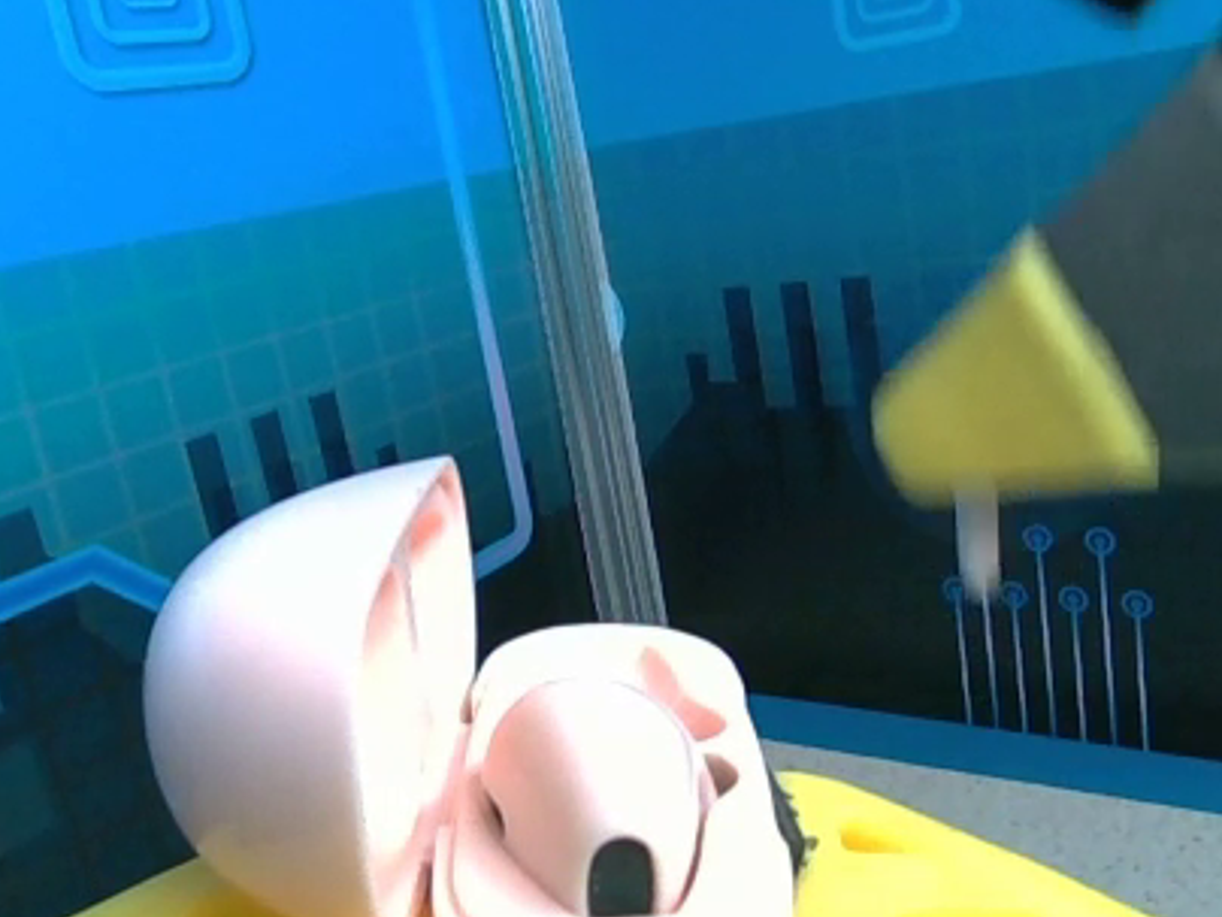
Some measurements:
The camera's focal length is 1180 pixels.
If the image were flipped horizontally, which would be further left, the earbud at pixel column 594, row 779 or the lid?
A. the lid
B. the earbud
B
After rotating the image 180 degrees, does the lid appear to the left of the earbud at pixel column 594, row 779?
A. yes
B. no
B
